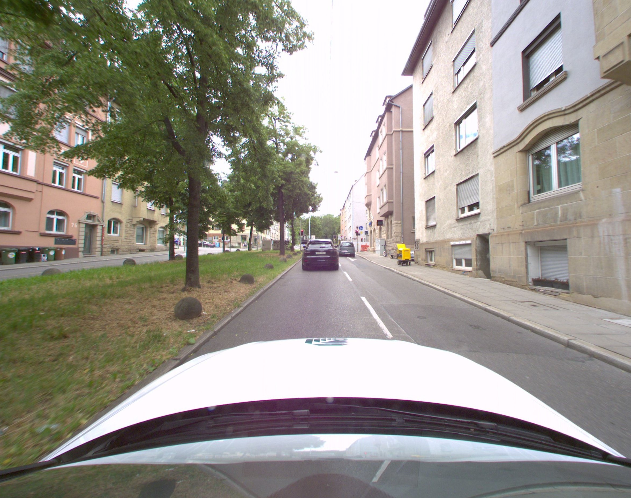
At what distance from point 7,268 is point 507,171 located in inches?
914

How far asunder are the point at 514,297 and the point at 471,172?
6321 millimetres

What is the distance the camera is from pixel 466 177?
1152 cm

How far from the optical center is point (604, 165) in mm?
5735

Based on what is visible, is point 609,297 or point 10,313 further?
point 609,297

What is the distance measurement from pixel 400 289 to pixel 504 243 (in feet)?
13.6

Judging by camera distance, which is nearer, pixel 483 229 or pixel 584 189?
pixel 584 189

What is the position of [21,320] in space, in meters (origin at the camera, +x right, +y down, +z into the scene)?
(-4.25, 1.02, 3.94)

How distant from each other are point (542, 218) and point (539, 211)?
0.22 metres

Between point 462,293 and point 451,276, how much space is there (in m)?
3.59

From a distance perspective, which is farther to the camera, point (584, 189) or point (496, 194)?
point (496, 194)

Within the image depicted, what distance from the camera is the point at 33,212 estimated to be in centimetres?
1700

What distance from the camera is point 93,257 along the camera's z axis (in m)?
20.7

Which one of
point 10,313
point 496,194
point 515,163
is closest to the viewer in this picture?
point 10,313

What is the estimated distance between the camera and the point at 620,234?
5.42 meters

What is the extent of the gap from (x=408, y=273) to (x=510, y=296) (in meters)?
5.55

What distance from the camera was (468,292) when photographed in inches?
310

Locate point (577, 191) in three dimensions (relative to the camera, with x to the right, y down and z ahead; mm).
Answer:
(6719, -1451, 6393)

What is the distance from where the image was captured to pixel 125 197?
80.9 ft

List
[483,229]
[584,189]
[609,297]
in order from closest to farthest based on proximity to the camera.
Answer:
1. [609,297]
2. [584,189]
3. [483,229]

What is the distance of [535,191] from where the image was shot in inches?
323

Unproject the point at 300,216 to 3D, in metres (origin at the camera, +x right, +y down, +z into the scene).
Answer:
(-1.55, -3.53, 28.11)

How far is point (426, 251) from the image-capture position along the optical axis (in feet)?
53.4
